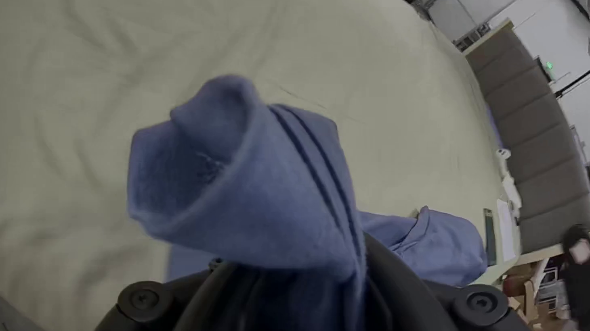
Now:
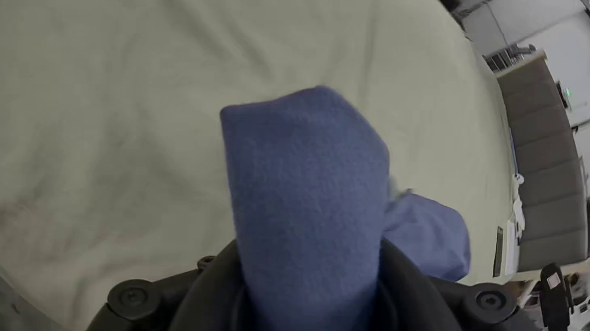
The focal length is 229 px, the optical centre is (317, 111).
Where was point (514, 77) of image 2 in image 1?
[483, 50]
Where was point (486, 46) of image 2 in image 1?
[455, 30]
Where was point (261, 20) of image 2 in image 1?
[140, 8]
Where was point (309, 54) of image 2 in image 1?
[186, 30]
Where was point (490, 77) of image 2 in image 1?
[456, 54]
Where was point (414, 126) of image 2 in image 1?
[334, 98]
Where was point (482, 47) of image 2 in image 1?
[451, 32]
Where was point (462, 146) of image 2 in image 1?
[417, 120]
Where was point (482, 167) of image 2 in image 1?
[452, 144]
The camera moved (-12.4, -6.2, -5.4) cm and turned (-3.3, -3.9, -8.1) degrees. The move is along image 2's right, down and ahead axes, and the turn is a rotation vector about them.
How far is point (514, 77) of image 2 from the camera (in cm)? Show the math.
In image 1: (483, 50)
Lens distortion: too large to triangulate
Depth ~ 103.6 cm
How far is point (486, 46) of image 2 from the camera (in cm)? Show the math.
In image 1: (455, 30)
Lens distortion: too large to triangulate
Depth ~ 242.1 cm
